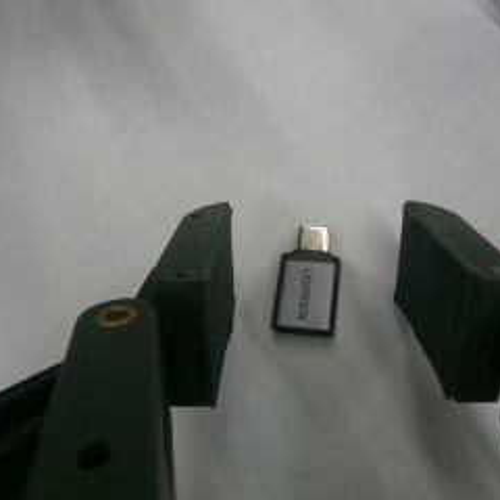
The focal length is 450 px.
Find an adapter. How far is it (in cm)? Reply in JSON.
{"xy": [309, 292], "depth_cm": 10.2}
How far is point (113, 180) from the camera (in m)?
0.131
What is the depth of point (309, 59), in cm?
13.9
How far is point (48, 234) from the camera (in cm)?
12.6
